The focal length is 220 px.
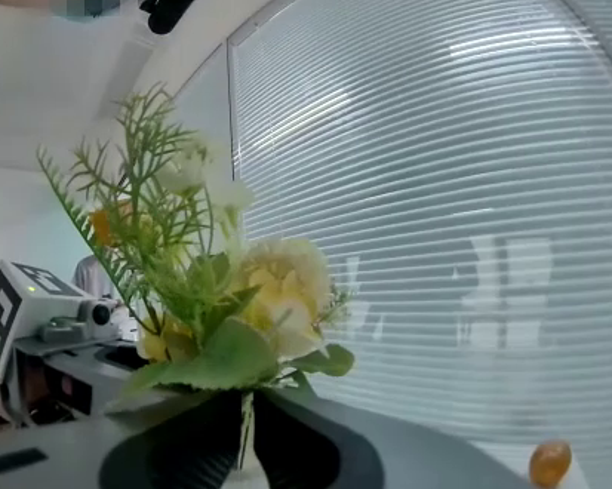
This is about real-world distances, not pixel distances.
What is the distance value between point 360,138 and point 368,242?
0.250 metres

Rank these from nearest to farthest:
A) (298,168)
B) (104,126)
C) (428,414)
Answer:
(428,414) → (298,168) → (104,126)

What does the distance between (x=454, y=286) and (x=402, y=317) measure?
0.119m

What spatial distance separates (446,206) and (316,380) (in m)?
0.490

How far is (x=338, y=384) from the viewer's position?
1.589 feet

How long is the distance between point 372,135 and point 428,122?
0.419ft

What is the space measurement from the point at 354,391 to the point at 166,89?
189.7cm

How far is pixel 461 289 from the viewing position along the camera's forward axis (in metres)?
0.392

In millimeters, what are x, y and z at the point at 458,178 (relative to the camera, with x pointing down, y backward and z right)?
(-133, -414, 300)

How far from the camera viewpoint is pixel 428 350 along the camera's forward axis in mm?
405

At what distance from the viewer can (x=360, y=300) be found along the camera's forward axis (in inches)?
19.42

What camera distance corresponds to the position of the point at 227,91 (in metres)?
0.839

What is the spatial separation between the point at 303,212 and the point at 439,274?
1.151ft

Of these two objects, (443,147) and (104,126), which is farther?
(104,126)

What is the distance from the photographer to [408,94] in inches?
18.69

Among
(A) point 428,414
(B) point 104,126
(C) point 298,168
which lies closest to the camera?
(A) point 428,414

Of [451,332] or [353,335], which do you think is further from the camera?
[353,335]

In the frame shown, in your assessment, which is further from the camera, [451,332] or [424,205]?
[424,205]

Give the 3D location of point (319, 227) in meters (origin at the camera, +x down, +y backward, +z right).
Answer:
(-0.043, -0.568, 0.034)

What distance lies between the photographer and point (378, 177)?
503mm

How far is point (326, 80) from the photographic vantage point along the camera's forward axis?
0.596m

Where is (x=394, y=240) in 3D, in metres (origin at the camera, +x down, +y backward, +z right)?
(-0.010, -0.472, 0.187)

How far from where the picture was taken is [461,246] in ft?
1.319
